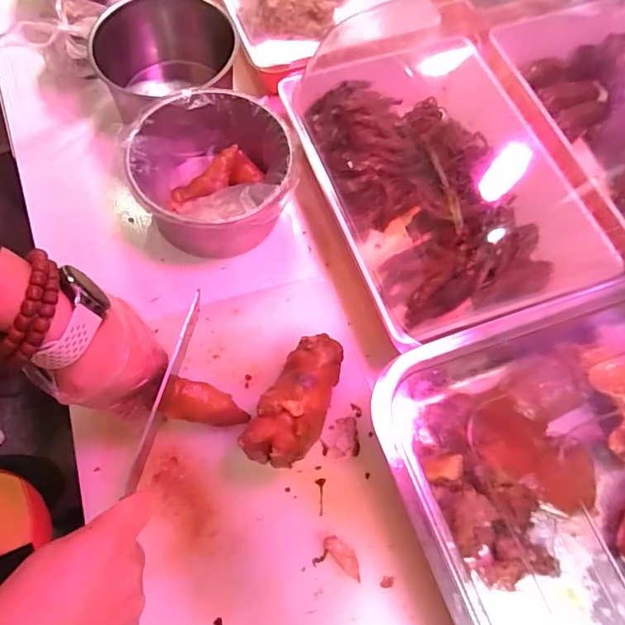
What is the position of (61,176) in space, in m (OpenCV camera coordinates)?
(-0.319, -0.172, 0.588)

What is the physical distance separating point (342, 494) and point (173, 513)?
0.160 meters

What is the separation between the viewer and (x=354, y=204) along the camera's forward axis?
22.25 inches

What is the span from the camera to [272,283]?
1.790ft

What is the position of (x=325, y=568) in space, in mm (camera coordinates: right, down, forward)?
(11, 230, 423)

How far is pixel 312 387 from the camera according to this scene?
44.6cm

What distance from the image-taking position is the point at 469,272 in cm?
54.0

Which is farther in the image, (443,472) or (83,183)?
(83,183)

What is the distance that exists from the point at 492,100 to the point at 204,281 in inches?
16.28

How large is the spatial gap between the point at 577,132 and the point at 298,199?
0.354m

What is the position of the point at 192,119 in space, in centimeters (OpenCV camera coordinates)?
(-14.1, -22.3, 55.4)

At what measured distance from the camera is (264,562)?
0.421 m

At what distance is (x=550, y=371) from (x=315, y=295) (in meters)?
0.254

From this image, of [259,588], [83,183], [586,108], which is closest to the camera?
[259,588]

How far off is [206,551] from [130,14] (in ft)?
2.044

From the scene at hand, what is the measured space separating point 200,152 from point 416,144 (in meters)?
0.263

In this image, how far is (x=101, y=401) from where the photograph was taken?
358 millimetres

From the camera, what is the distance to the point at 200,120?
0.560 metres

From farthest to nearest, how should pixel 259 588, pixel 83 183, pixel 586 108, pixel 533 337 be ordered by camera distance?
1. pixel 586 108
2. pixel 83 183
3. pixel 533 337
4. pixel 259 588

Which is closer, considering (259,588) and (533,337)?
(259,588)

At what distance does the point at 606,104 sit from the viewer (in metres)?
0.661

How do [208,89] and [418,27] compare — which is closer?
[208,89]

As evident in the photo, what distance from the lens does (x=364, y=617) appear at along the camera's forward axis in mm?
413
